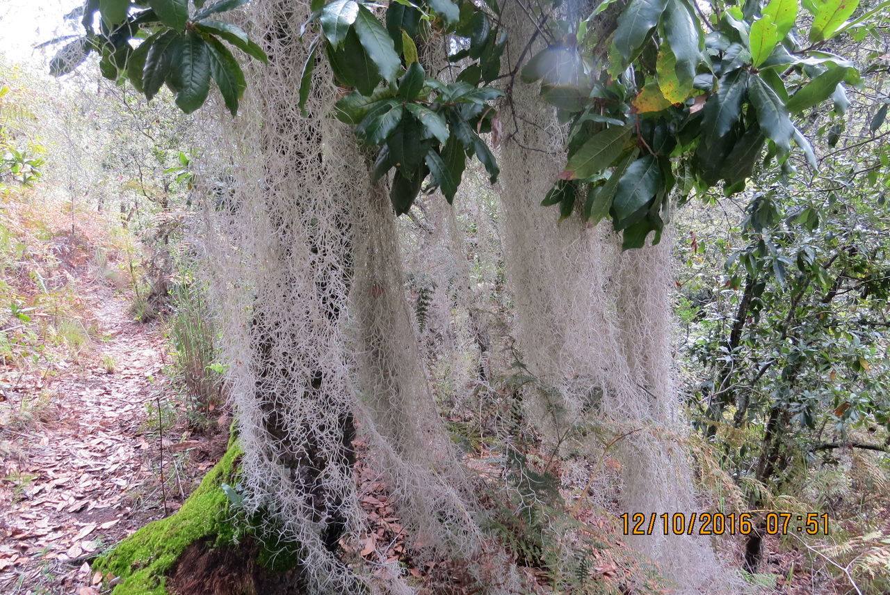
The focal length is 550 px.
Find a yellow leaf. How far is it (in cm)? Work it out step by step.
Pixel: (671, 77)
Edge pixels: (661, 46), (680, 101)
Apparent size = sqrt((680 - 661)^2 + (101 - 46)^2) = 58 px
Actual size ≈ 7.8 cm
Depth = focal length * actual size / apparent size = 550 * 7.8 / 58 = 74.0 cm
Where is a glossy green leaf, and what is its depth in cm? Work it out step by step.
Pixel: (772, 114)
Edge pixels: (753, 76), (787, 153)
Apparent size = sqrt((787 - 753)^2 + (153 - 76)^2) = 84 px
Actual size ≈ 11.2 cm
Depth = focal length * actual size / apparent size = 550 * 11.2 / 84 = 73.3 cm
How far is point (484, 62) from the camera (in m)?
0.979
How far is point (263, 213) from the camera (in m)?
0.897
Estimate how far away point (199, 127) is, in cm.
88.9
